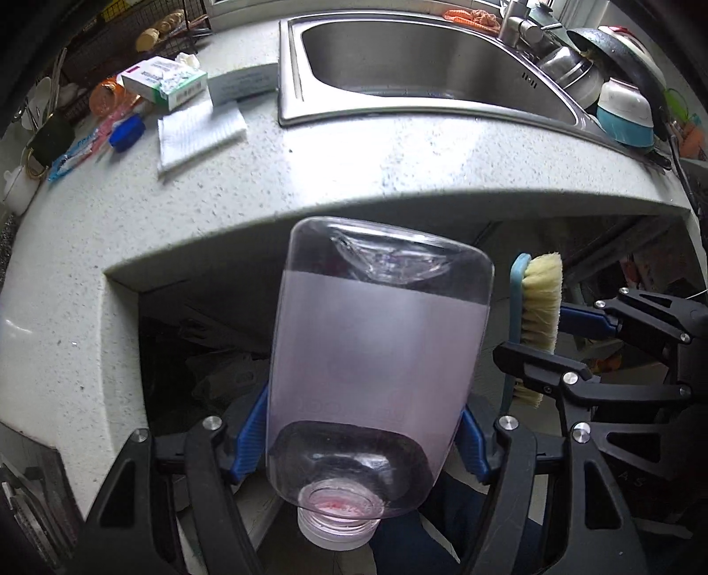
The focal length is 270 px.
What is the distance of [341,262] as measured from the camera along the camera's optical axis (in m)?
0.077

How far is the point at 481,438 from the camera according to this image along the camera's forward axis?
0.225ft

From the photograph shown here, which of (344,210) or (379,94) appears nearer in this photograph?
(344,210)

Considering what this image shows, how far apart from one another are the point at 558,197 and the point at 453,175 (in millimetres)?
106

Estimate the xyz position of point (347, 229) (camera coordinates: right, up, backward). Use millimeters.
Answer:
(-3, 19, -77)

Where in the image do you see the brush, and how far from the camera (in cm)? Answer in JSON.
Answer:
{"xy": [536, 309], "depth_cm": 11.0}

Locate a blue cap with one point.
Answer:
(127, 132)

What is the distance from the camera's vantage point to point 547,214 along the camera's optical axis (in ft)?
0.629

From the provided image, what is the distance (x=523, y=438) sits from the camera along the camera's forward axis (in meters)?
0.061

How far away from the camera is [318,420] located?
7.8cm

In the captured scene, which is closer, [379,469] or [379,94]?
[379,469]

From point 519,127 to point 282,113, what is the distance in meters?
0.206

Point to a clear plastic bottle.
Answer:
(377, 358)

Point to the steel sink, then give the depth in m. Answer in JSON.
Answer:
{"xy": [420, 66], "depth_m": 0.398}

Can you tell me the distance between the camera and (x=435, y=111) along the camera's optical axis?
174 mm

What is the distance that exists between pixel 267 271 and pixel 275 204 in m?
0.077

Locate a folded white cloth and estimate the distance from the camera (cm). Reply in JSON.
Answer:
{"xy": [200, 132], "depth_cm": 15.6}

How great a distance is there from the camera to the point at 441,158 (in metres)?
0.157

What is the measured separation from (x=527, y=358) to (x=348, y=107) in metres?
0.198

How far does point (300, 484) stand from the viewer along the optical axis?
0.260 feet

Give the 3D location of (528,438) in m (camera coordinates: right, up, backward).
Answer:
(0.051, -0.043, -0.060)

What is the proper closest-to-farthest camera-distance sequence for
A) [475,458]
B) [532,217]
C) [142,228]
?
[475,458], [142,228], [532,217]
